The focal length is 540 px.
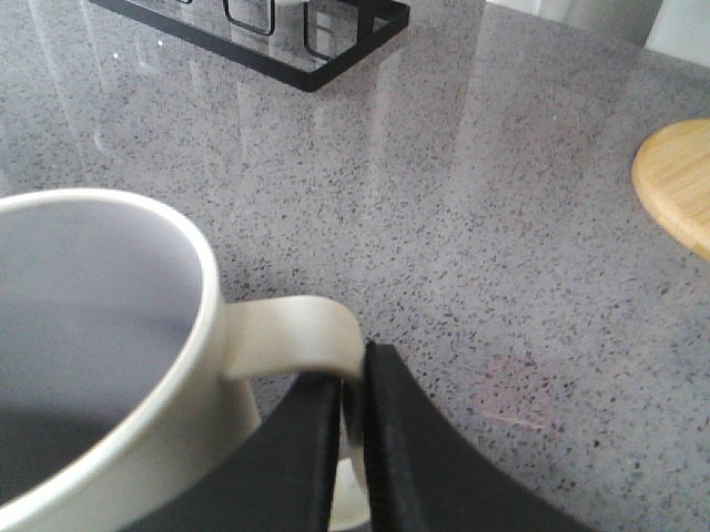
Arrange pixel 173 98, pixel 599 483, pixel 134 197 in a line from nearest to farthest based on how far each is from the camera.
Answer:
pixel 134 197 < pixel 599 483 < pixel 173 98

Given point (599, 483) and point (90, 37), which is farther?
point (90, 37)

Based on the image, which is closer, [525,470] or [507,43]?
[525,470]

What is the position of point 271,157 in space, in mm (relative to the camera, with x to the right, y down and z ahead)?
(-46, -54, 312)

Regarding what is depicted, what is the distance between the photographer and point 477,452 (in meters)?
0.076

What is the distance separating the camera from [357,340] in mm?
117

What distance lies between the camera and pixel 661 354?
0.228 meters

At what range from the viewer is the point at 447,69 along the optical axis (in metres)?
0.387

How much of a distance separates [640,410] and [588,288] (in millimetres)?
60

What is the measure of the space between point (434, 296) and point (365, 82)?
187mm

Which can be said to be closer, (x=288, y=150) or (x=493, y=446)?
(x=493, y=446)

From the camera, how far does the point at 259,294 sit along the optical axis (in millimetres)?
243

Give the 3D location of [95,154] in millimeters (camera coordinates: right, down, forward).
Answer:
(-141, -54, 304)

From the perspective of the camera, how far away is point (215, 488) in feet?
0.211

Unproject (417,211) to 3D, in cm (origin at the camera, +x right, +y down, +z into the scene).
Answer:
(3.4, -2.2, 28.3)

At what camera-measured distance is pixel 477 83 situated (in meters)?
0.376

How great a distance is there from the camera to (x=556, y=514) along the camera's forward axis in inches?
2.37

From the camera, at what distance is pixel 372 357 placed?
4.16 inches

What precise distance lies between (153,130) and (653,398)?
287 millimetres

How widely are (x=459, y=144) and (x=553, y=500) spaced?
0.668 feet

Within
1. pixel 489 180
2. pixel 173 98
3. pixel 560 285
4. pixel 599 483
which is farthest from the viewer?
pixel 173 98

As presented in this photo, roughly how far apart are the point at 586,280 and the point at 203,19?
32.5 cm
